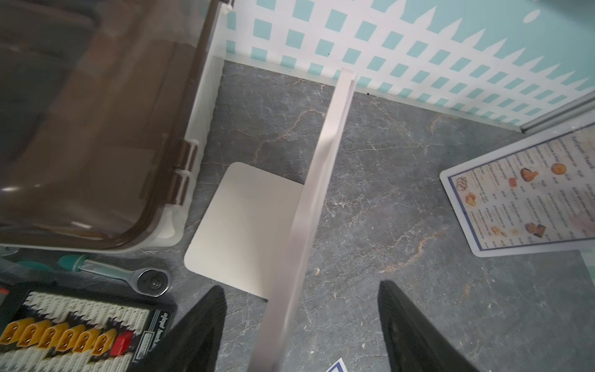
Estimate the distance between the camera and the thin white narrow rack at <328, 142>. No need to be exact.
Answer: 12 cm.
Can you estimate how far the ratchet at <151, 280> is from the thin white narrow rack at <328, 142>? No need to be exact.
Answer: 24 cm.
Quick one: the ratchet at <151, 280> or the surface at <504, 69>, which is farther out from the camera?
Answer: The surface at <504, 69>.
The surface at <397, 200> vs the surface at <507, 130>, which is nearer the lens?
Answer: The surface at <397, 200>.
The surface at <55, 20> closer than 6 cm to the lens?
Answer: No.
